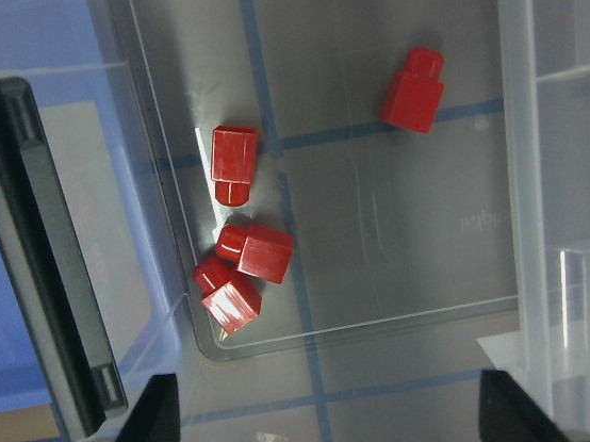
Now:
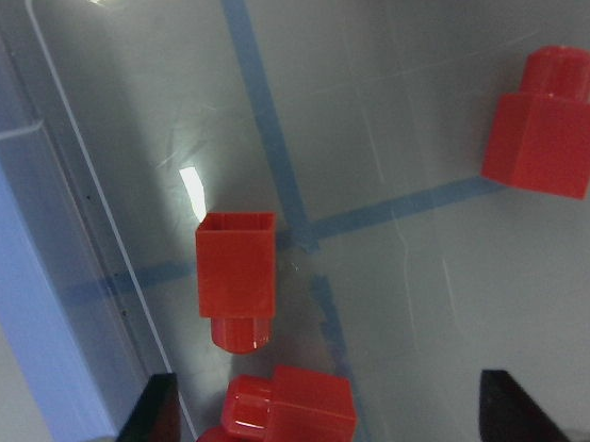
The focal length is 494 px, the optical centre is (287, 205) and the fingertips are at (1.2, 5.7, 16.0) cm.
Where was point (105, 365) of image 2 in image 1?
[151, 209]
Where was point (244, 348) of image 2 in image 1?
[232, 203]
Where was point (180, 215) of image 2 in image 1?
[201, 127]
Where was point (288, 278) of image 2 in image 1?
[262, 171]
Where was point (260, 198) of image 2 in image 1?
[250, 121]
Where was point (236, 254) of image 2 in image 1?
[234, 146]
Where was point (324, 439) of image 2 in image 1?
[273, 261]
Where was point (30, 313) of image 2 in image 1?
[119, 168]
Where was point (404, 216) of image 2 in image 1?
[334, 141]
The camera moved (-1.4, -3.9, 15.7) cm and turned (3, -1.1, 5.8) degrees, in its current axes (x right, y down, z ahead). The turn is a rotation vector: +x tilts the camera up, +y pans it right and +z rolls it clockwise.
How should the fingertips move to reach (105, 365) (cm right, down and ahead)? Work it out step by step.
In image 1: (151, 209)
Lens distortion: small
Without the rotation = (151, 209) rotated by (-3, 1.1, -5.8) degrees = (163, 248)
Disparity in y = 248 - 365 = -117 px
Pixels from centre = 248 - 205 = 43 px
Depth = (focal length * move down - pixels from centre * move ahead) / disparity = (494 * (-3.9) - 43 * 15.7) / (-117) = (-1926.6 - 675.1) / (-117) = -2601.7 / (-117) = 22.2 cm
Right of the camera = (x - centre x) * depth / focal length = (105 - 287) * 22.2 / 494 = -8.2 cm
Down from the camera = (y - centre y) * depth / focal length = (365 - 205) * 22.2 / 494 = 7.2 cm
From the fingertips = (right, down, depth) - fingertips = (-8.2, 7.2, 22.2) - (1.2, 5.7, 16.0) = (-9.4, 1.5, 6.2) cm
If I closed now, would that point be between the fingertips? no
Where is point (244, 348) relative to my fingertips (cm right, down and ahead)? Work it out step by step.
In image 1: (232, 203)
Lens distortion: small
Without the rotation = (232, 203) rotated by (-3, 1.1, -5.8) degrees = (243, 234)
Disparity in y = 234 - 348 = -114 px
Pixels from centre = 234 - 205 = 29 px
Depth = (focal length * move down - pixels from centre * move ahead) / disparity = (494 * (-3.9) - 29 * 15.7) / (-114) = (-1926.6 - 455.3) / (-114) = -2381.9 / (-114) = 20.9 cm
Right of the camera = (x - centre x) * depth / focal length = (244 - 287) * 20.9 / 494 = -1.8 cm
Down from the camera = (y - centre y) * depth / focal length = (348 - 205) * 20.9 / 494 = 6.0 cm
From the fingertips = (right, down, depth) - fingertips = (-1.8, 6.0, 20.9) - (1.2, 5.7, 16.0) = (-3.0, 0.3, 4.9) cm
If I closed now, would that point be between the fingertips? no
